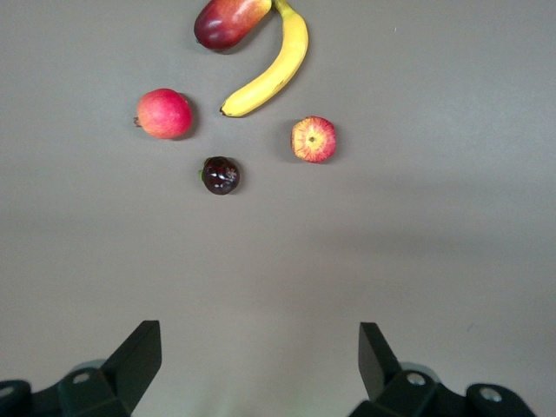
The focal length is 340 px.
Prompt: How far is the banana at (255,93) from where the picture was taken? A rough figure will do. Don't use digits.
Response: twenty inches

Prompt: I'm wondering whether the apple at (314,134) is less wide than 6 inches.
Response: yep

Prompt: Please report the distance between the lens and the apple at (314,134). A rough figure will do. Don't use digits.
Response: nineteen inches

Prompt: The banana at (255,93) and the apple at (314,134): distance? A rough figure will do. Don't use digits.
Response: four inches

